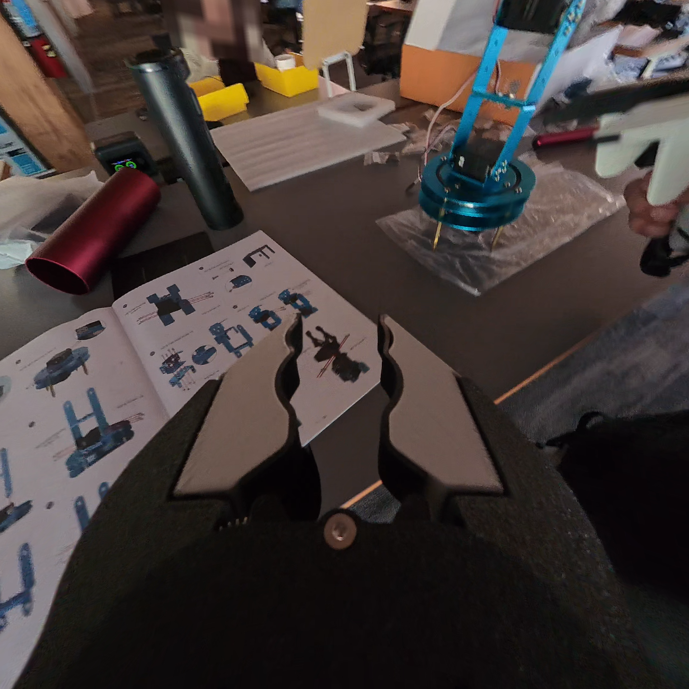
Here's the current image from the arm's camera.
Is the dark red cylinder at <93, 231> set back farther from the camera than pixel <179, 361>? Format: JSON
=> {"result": true}
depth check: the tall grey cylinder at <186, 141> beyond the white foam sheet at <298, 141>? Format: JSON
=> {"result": false}
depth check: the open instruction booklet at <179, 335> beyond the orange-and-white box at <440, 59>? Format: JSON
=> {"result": false}
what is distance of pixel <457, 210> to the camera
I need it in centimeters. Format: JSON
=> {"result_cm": 30.6}
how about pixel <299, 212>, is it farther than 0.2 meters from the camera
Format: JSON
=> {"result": true}
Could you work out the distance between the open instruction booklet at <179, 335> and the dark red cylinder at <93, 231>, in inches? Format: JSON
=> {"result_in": 7.5}
